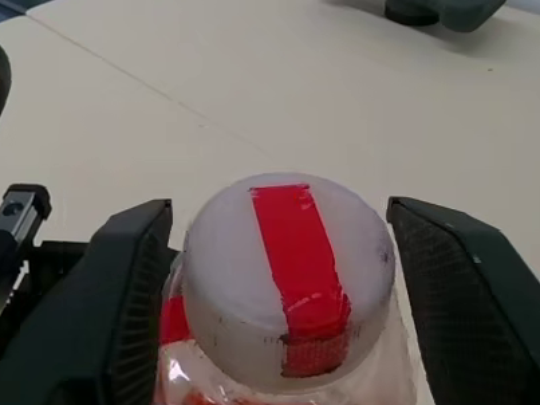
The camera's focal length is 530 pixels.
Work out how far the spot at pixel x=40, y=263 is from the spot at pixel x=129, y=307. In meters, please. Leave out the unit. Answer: 0.105
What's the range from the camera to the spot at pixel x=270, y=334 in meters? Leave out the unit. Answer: 0.082
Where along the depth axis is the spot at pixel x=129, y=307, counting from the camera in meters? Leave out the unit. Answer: 0.067
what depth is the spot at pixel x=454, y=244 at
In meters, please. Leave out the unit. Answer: 0.077
